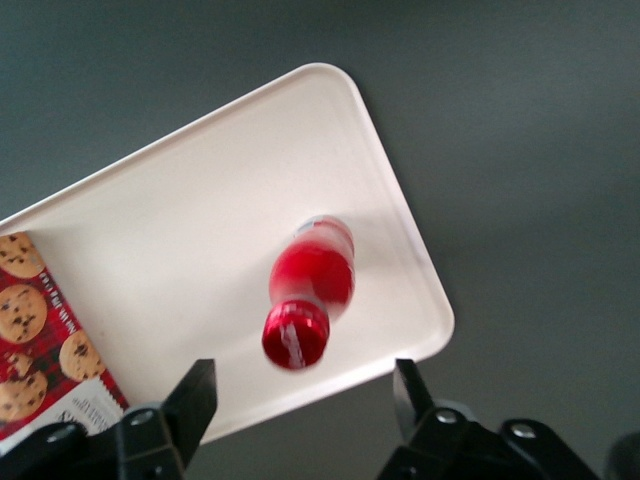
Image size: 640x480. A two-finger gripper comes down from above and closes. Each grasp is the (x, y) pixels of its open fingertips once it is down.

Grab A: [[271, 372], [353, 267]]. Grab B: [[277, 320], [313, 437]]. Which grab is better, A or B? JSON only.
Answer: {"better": "A", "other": "finger_hits_object"}

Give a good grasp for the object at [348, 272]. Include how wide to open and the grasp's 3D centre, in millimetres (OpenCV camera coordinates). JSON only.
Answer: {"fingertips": [[275, 252], [330, 372]], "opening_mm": 66, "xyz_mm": [-10, 36, 186]}

